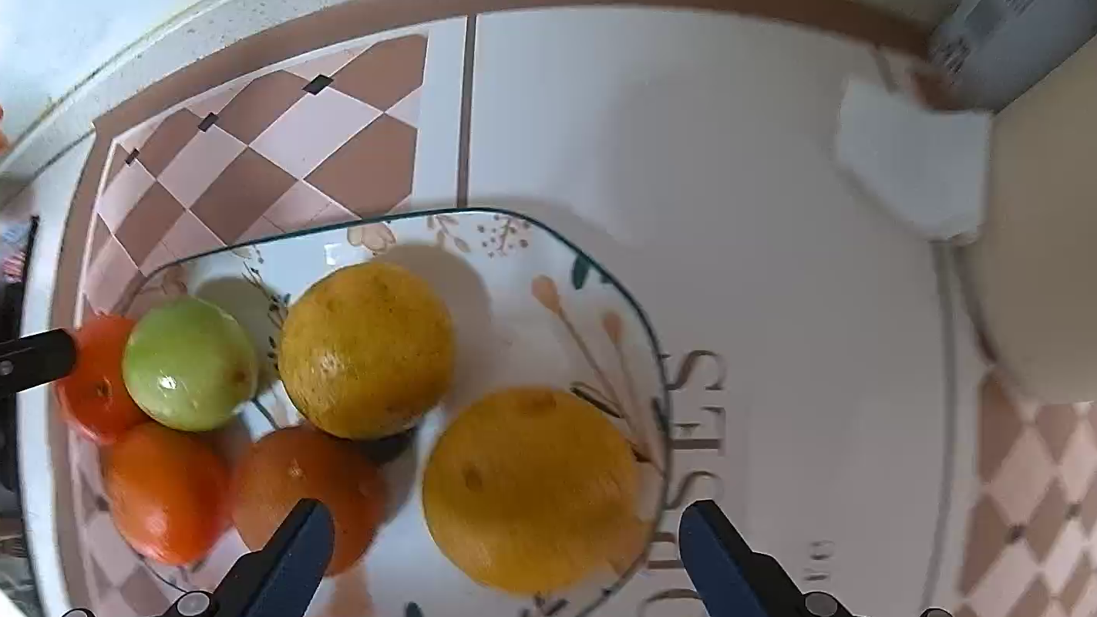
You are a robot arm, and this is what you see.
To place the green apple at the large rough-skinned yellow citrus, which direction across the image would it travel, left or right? right
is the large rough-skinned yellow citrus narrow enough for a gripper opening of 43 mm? no
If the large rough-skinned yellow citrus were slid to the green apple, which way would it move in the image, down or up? up
